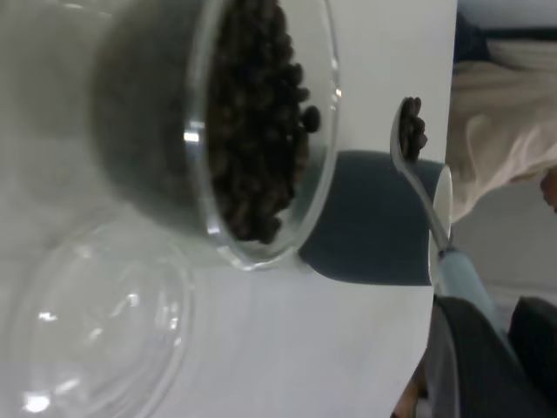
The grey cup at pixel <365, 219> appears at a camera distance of 0.334 m.
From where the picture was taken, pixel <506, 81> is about 1.104 m away.
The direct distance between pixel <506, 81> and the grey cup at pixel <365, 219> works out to 0.913 m.
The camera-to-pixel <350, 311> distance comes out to 0.502 m.
